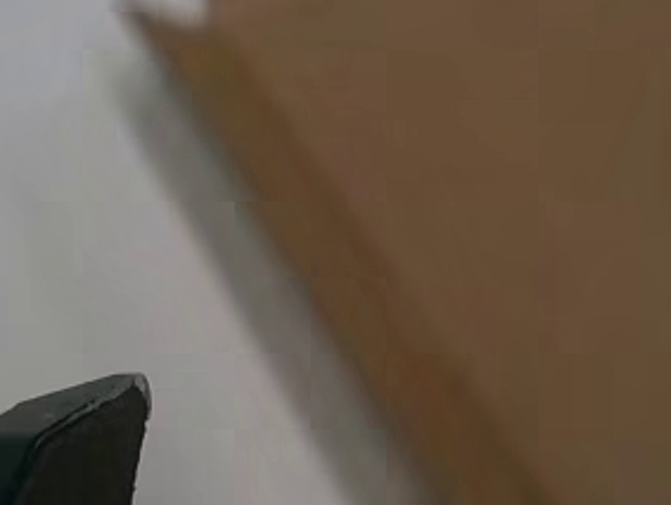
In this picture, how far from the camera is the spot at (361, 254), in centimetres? roughly 19.9 centimetres
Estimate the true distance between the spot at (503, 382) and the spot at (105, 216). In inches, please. roughly 3.7 inches
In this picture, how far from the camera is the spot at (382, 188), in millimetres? roughly 210 millimetres
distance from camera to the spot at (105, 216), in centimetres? roughly 21.0 centimetres
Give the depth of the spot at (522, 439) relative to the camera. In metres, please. roughly 0.167 metres
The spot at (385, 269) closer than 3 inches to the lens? nope
